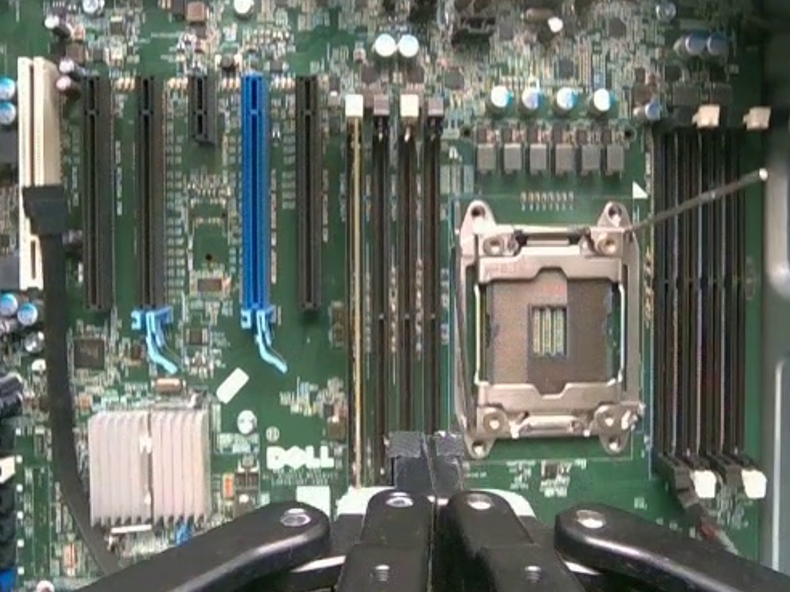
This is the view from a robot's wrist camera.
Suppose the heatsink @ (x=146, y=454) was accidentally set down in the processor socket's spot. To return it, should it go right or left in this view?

left

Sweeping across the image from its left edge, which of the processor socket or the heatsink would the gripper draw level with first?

the heatsink

